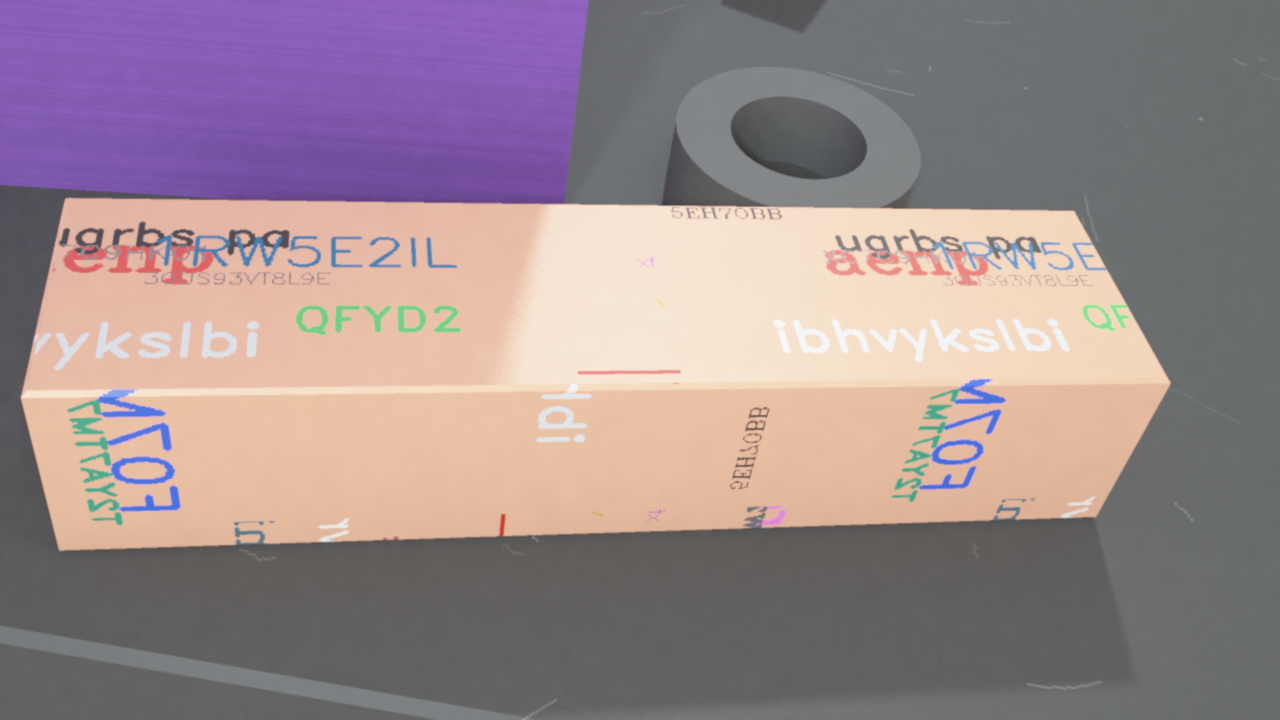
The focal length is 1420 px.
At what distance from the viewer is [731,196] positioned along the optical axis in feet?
1.014

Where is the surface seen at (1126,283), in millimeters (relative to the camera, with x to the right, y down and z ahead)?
(115, -18, 334)

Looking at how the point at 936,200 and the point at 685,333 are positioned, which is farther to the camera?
the point at 936,200

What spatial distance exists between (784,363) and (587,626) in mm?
57

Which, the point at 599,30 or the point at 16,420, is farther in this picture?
the point at 599,30

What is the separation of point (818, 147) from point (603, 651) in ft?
0.501

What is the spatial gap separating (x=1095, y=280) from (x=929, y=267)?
1.28 inches

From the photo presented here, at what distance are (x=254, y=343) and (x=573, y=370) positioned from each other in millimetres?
52

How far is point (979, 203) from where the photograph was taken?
0.349 m

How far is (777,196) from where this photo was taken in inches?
12.16

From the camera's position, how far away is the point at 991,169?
36.1 centimetres

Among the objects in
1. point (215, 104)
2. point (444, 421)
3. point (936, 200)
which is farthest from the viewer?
point (936, 200)

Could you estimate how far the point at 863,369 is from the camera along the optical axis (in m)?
0.243

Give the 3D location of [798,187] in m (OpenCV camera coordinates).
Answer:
(0.035, -0.038, 0.312)

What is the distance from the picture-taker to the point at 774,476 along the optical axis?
0.836ft

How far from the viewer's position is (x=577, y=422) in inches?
9.34

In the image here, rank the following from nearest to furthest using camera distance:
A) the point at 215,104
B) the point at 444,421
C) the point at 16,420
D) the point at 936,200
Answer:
1. the point at 444,421
2. the point at 16,420
3. the point at 215,104
4. the point at 936,200

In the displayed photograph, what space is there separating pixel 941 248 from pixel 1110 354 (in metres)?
0.037

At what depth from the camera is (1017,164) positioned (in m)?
0.364

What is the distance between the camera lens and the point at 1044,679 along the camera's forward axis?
25.0cm

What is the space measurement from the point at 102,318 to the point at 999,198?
21.8 cm

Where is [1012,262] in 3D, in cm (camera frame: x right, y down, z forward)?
(7.1, -1.9, 27.0)
